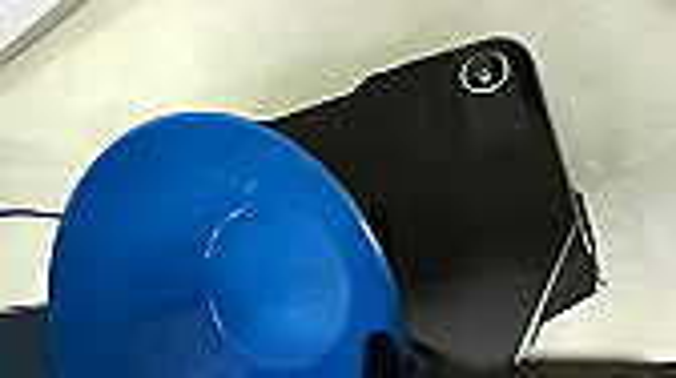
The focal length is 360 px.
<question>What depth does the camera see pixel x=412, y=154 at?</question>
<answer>About 17.9 inches.</answer>
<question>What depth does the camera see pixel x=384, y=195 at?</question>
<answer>About 17.9 inches.</answer>
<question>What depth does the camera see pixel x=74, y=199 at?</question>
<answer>About 6.8 inches.</answer>
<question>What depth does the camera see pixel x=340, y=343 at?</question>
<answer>About 6.7 inches.</answer>
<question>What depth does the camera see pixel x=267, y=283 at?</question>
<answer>About 7.4 inches.</answer>
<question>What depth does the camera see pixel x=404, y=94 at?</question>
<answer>About 19.0 inches.</answer>
